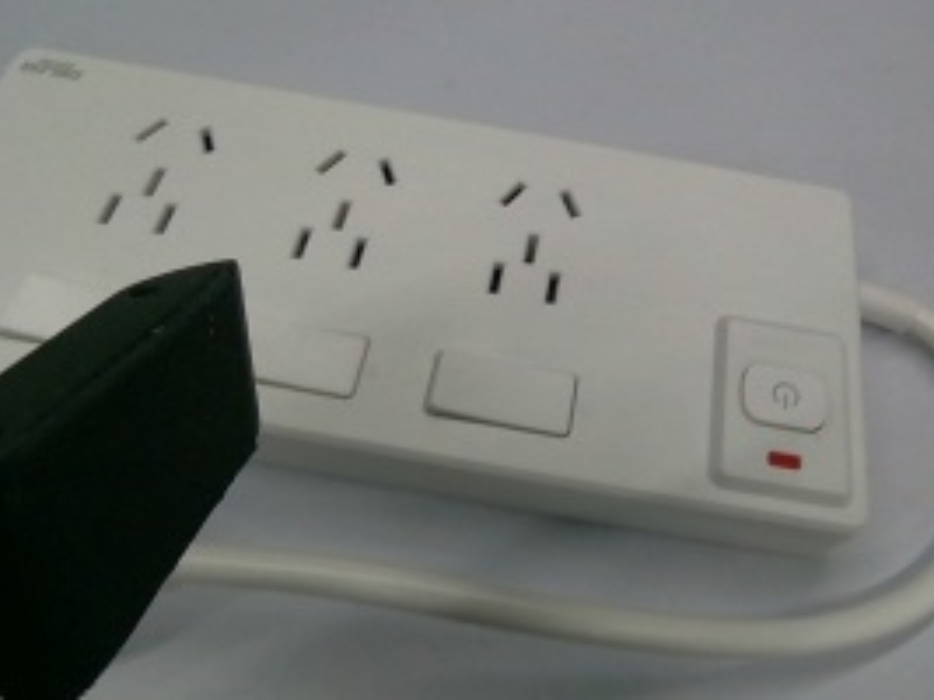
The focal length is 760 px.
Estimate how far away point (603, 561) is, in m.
0.166
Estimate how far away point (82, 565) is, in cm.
6.3
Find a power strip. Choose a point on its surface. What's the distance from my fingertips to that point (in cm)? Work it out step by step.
Where the fingertips would meet: pixel (638, 294), depth ≈ 11.2 cm
Power strip: pixel (557, 313), depth ≈ 16.7 cm
Forward = object depth - fingertip depth = 16.7 - 11.2 = 5.5 cm
Right of the fingertips ≈ -1.3 cm
Down from the fingertips ≈ 0.5 cm
Straight-line distance = sqrt(forward^2 + right^2 + down^2) = sqrt(5.5^2 + (-1.3)^2 + 0.5^2) = 5.7 cm
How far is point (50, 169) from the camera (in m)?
0.175
